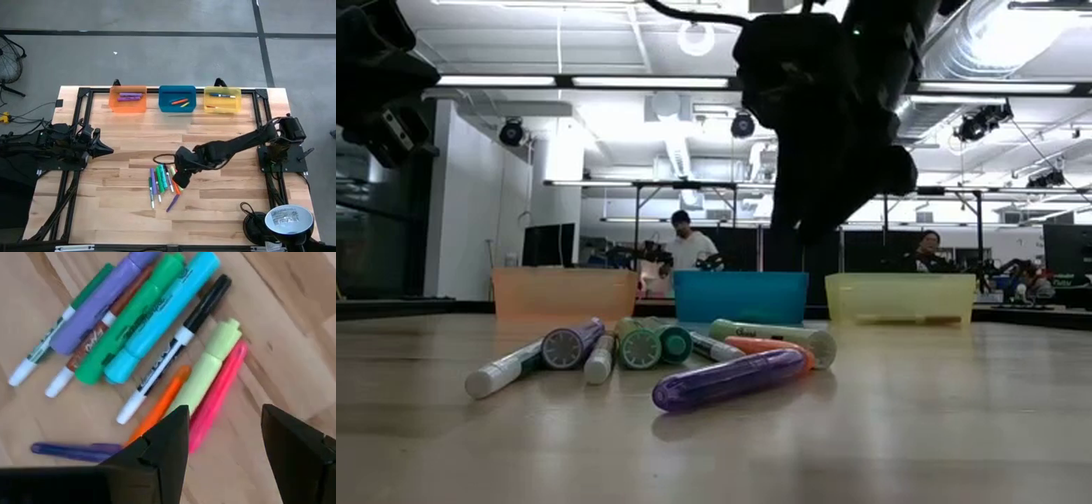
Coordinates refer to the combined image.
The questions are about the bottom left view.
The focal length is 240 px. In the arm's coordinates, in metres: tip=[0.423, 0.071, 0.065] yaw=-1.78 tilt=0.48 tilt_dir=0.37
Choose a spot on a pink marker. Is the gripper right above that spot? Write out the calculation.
Pink marker: pixel (222, 390)
Spot straight below the gripper: (245, 401)
Error right in the picture ≈ -0.015 m
Error up in the picture ≈ 0.008 m
Picture right, in the arm's axes = (cos(yaw), sin(yaw)) = (cos(-1.78), sin(-1.78)) = (-0.208, -0.978)
Picture up, in the arm's axes = (-sin(yaw), cos(yaw)) = (0.978, -0.208)
Move = error right × picture right + error up × picture up = -0.015 × (-0.208, -0.978) + 0.008 × (0.978, -0.208) = (0.011, 0.013) m
Target = tip + move = (0.423, 0.071) + (0.011, 0.013) = (0.434, 0.084) m
Distance to move = √(0.011² + 0.013²) = 0.017 m
Lined up (within 0.02 m)? 0.017 < 0.02, so yes
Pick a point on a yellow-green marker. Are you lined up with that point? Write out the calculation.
Yellow-green marker: pixel (206, 368)
Spot straight below the gripper: (245, 401)
Error right in the picture ≈ -0.024 m
Error up in the picture ≈ 0.023 m
Picture right, in the arm's axes = (cos(yaw), sin(yaw)) = (cos(-1.78), sin(-1.78)) = (-0.208, -0.978)
Picture up, in the arm's axes = (-sin(yaw), cos(yaw)) = (0.978, -0.208)
Move = error right × picture right + error up × picture up = -0.024 × (-0.208, -0.978) + 0.023 × (0.978, -0.208) = (0.027, 0.019) m
Target = tip + move = (0.423, 0.071) + (0.027, 0.019) = (0.450, 0.090) m
Distance to move = √(0.027² + 0.019²) = 0.033 m
Lined up (within 0.02 m)? 0.033 ≥ 0.02, so no
